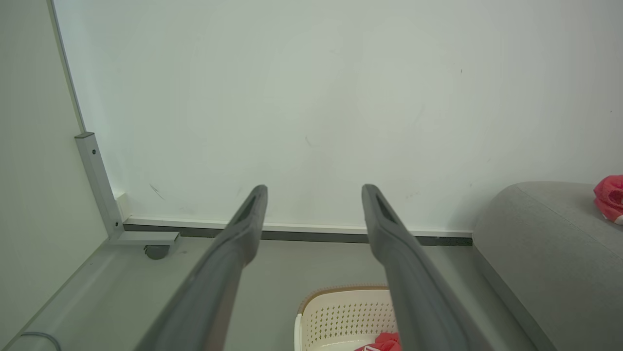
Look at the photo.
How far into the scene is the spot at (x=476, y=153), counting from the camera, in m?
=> 0.714 m
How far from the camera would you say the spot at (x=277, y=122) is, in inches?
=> 25.3 in
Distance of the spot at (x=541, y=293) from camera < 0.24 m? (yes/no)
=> no
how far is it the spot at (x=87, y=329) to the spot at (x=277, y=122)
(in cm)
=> 66.0 cm
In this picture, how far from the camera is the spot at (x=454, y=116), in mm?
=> 662 mm
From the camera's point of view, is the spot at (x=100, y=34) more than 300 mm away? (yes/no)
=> yes
